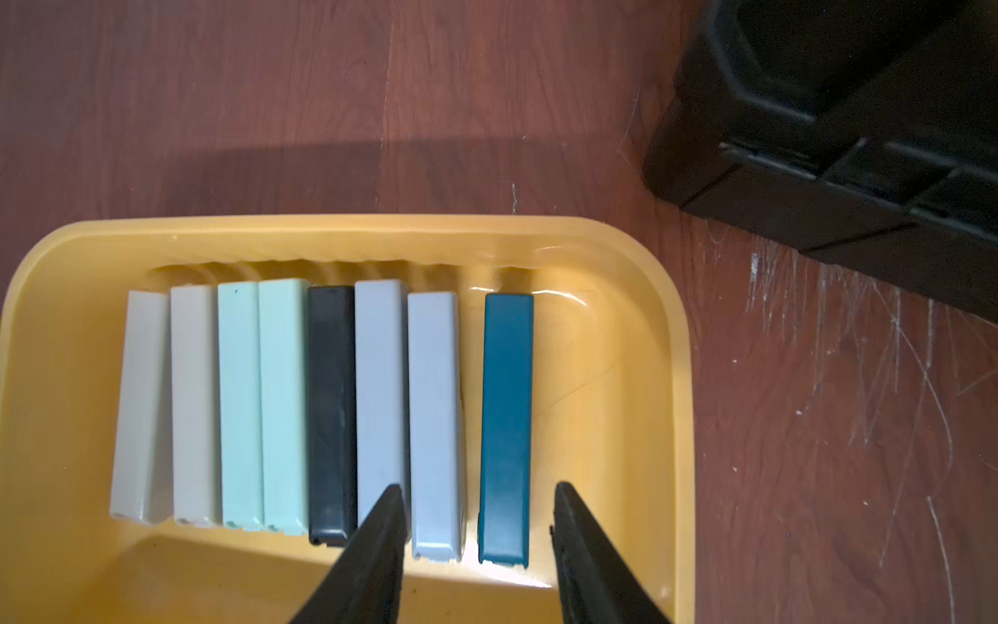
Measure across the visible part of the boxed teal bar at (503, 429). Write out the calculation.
Real span ≈ 2.7 cm
Endpoints: (482, 429), (531, 430)
Span in pixels = √((531 − 482)² + (430 − 429)²) = 49 px
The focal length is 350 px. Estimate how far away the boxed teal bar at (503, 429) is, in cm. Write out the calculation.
Distance from the camera = focal length × real span ÷ span in pixels = 350 × 2.7 ÷ 49 = 19.3 cm
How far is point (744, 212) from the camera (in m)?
0.183
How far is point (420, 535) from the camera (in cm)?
19.4
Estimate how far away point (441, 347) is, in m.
0.197
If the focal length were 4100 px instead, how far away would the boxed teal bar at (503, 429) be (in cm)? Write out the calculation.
Distance from the camera = focal length × real span ÷ span in pixels = 4100 × 2.7 ÷ 49 = 225.9 cm
